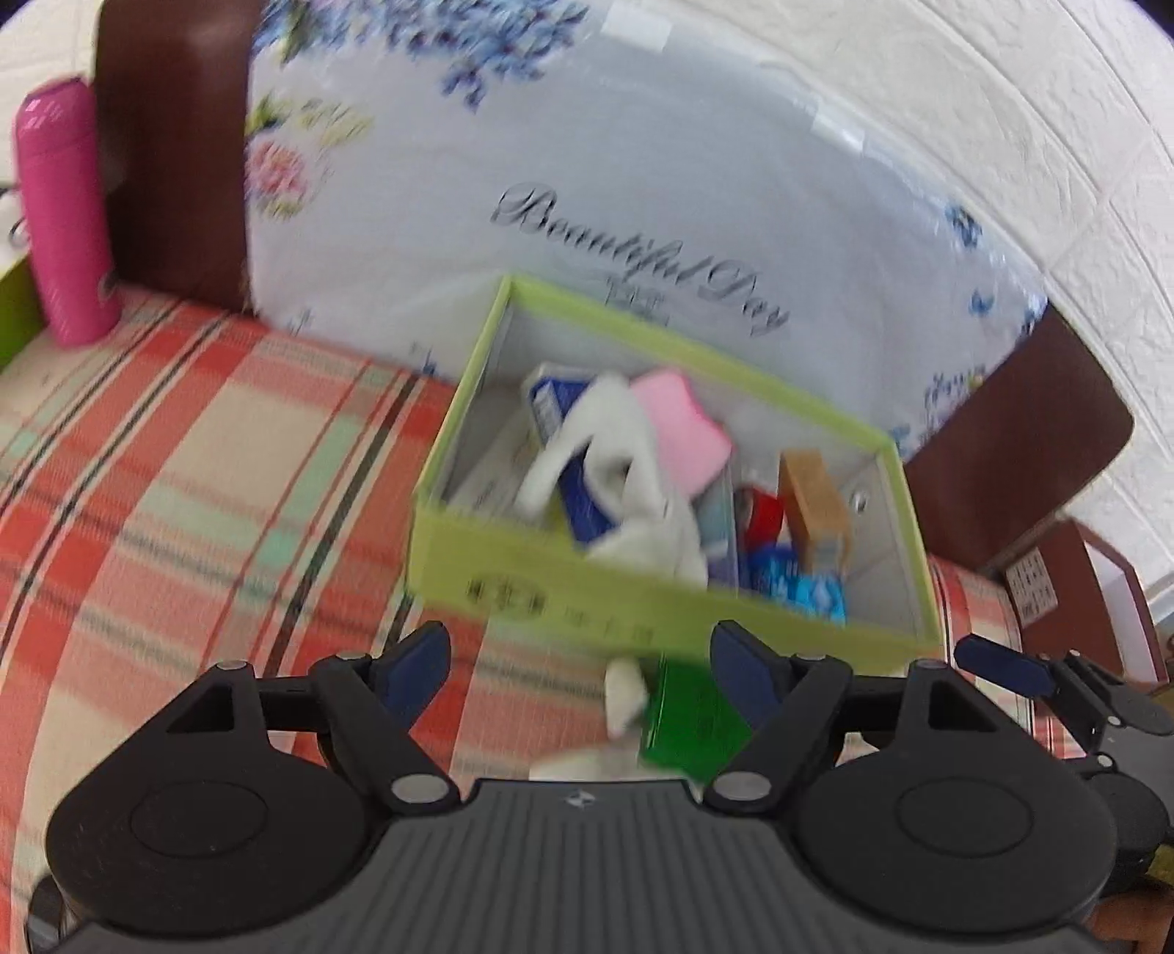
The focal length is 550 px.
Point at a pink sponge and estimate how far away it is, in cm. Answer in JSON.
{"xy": [683, 425], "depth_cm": 29.2}
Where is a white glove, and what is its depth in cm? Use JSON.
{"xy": [624, 470], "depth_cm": 24.0}
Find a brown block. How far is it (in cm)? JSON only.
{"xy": [811, 499], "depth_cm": 27.3}
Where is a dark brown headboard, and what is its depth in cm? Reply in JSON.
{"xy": [173, 147], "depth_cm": 21.0}
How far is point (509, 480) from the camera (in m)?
0.29
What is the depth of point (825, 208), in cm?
22.5
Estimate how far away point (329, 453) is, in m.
0.28
